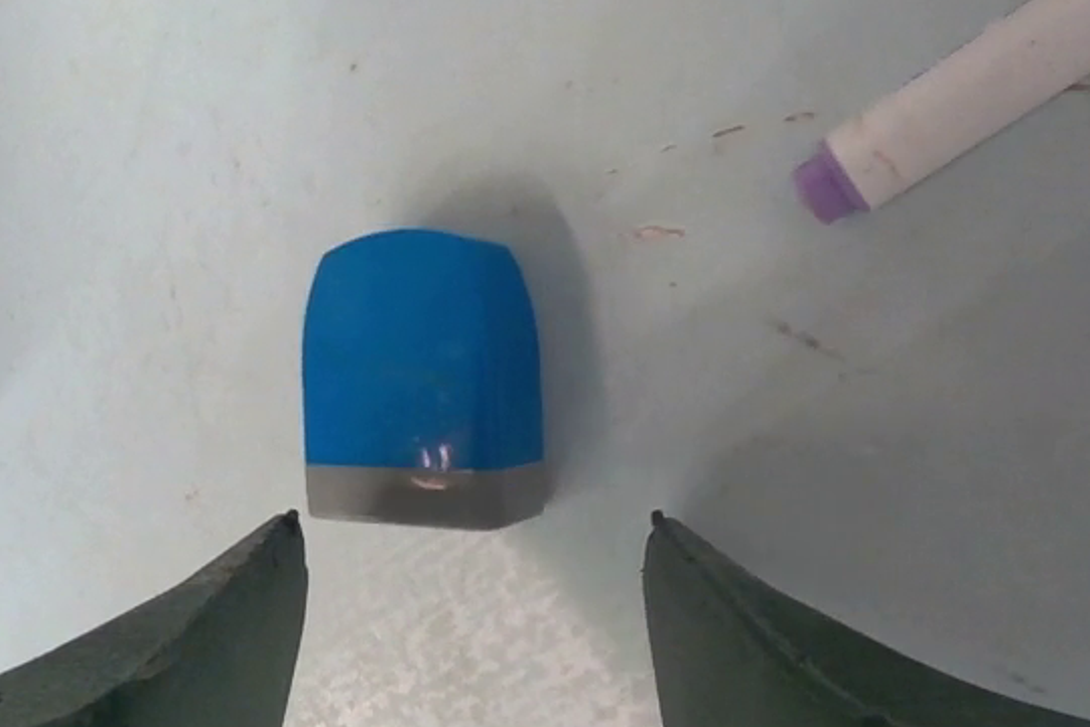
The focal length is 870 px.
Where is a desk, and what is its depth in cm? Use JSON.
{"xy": [931, 617], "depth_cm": 13.1}
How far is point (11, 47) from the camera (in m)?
0.235
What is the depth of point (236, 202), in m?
0.197
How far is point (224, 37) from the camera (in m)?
0.194
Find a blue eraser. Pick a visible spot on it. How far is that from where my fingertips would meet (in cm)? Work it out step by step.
Where the fingertips would meet: at (473, 533), depth ≈ 14.9 cm
Blue eraser: at (422, 365), depth ≈ 15.0 cm
Forward = object depth - fingertip depth = 15.0 - 14.9 = 0.1 cm
Right of the fingertips ≈ -0.9 cm
Down from the fingertips ≈ -2.9 cm
Distance = √(forward² + right² + down²) = √(0.1² + (-0.9)² + (-2.9)²) = 3.0 cm
